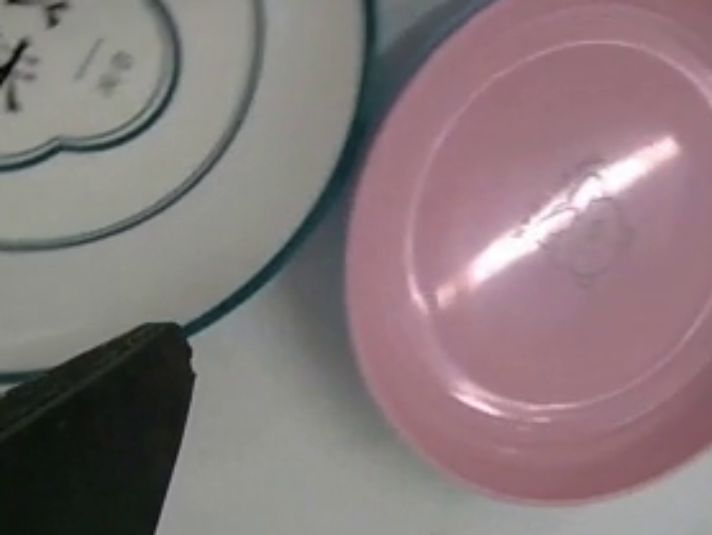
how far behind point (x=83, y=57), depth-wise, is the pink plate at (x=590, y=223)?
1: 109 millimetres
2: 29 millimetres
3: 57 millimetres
3: 57 millimetres
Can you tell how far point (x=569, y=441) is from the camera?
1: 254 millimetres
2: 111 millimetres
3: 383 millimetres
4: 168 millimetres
3: 383 millimetres
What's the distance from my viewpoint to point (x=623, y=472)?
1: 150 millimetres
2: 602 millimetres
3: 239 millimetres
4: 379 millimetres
4: 379 millimetres
